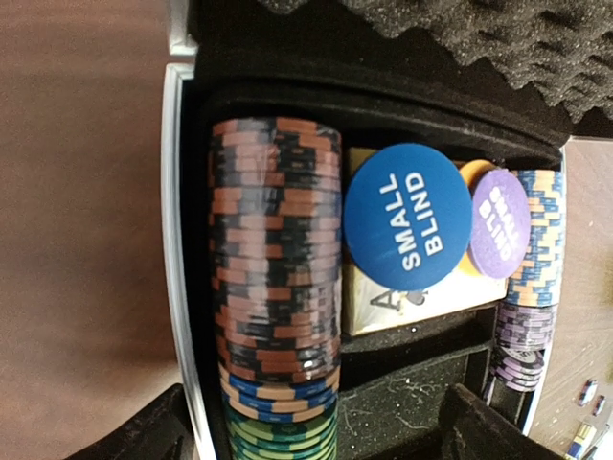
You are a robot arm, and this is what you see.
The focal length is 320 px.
<question>In the camera view, which way is the blue button from the stacked chips: left or right?</question>
<answer>right</answer>
<question>To reach the stacked chips, does the gripper need to move down or up in the image?</question>
<answer>up</answer>
